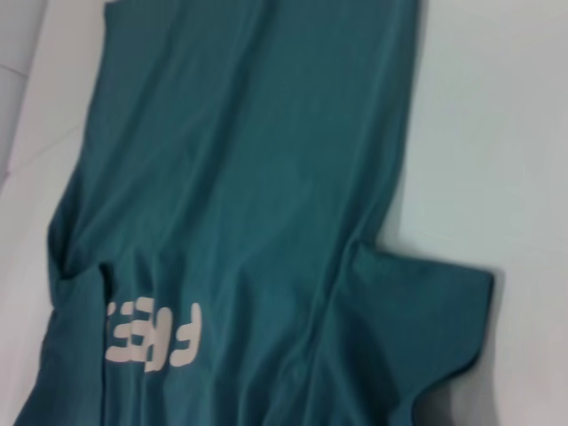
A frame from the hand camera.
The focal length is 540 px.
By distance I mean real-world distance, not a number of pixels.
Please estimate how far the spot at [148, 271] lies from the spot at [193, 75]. 211mm
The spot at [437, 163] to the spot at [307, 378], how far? 145mm
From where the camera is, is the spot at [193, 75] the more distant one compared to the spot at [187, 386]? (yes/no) yes
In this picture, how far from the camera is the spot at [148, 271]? 490mm
